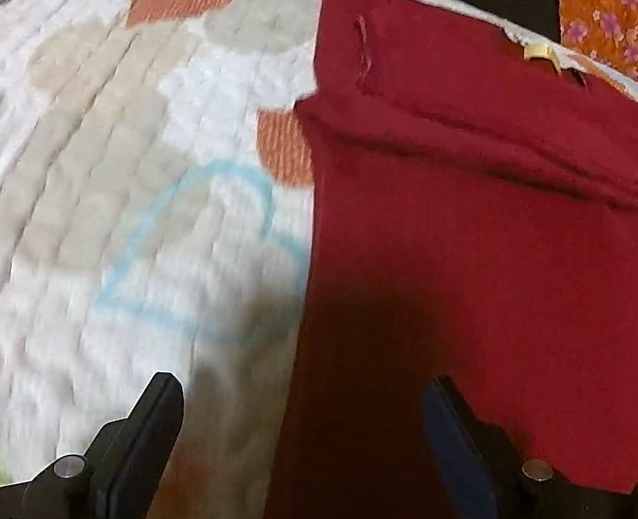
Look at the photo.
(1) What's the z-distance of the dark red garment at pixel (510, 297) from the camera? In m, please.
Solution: 0.185 meters
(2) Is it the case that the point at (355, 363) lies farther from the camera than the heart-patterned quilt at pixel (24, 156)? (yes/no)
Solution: no
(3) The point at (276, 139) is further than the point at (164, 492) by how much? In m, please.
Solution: 0.111 meters
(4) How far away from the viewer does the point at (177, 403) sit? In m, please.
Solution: 0.103 meters
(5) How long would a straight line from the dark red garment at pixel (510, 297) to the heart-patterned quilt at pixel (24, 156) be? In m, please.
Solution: 0.247 meters
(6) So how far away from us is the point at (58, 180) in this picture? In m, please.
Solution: 0.180 meters
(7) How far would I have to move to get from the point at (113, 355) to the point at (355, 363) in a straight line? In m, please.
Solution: 0.090 meters
